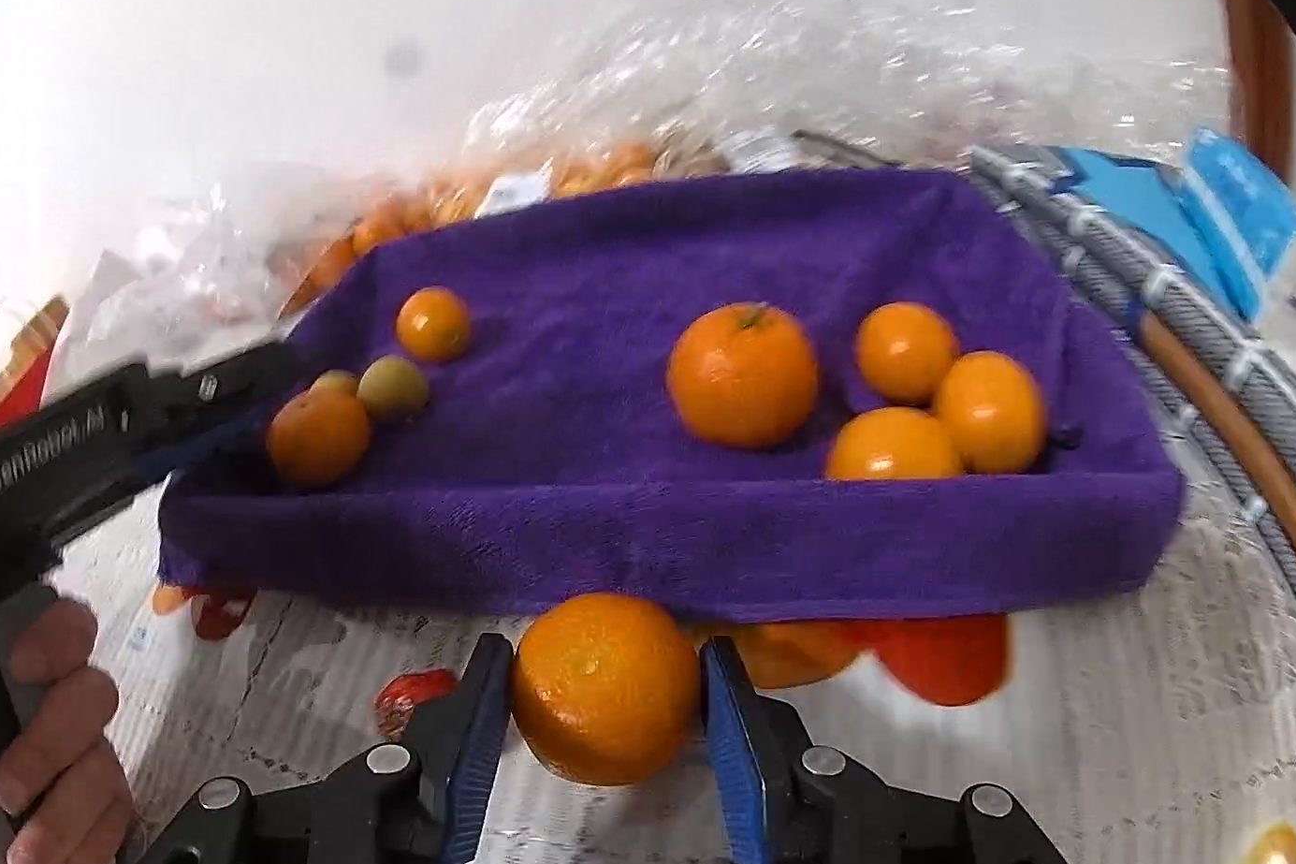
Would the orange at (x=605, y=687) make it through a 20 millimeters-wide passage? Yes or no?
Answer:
No.
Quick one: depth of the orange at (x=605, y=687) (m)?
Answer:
Somewhere near 0.102 meters.
